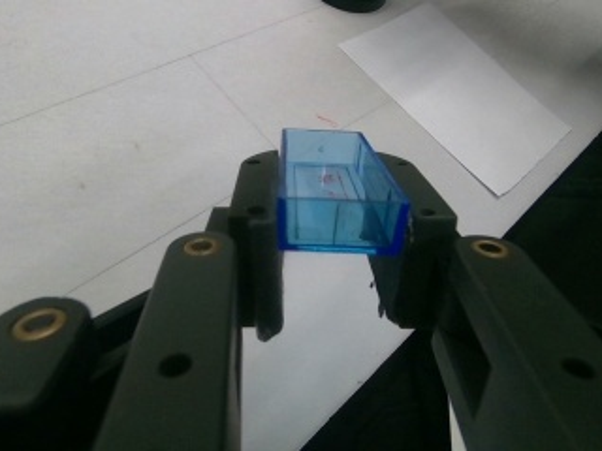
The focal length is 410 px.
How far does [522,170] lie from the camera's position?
0.269 metres

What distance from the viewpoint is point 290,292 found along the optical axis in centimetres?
19.1

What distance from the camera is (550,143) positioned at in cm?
28.8

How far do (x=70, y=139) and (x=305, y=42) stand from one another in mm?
162

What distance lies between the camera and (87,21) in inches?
9.35

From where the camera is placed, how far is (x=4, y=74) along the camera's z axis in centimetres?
20.7

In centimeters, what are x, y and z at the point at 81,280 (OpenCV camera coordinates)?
(-9.2, 2.3, 17.0)

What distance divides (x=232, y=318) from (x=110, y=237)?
141 mm

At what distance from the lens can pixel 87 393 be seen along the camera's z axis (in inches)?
2.38

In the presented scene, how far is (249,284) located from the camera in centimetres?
8.9

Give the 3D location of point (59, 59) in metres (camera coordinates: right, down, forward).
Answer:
(-0.132, -0.091, 0.220)

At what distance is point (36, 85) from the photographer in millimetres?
209

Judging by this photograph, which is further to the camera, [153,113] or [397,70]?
[397,70]

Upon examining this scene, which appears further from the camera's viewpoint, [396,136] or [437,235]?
[396,136]

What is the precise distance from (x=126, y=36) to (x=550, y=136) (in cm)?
29.0

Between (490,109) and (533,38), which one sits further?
(533,38)

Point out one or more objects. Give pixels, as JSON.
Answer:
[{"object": "clear blue cap", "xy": [339, 192]}]

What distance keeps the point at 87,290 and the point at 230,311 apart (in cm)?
13.3
